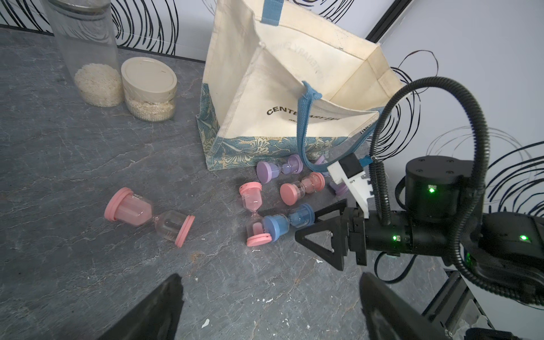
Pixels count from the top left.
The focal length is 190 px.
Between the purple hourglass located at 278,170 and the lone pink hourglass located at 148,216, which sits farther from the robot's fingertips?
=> purple hourglass
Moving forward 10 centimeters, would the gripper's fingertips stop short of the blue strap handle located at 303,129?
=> Yep
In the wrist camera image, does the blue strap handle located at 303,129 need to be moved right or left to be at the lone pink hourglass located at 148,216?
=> left
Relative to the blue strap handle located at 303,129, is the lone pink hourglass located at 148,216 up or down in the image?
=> down
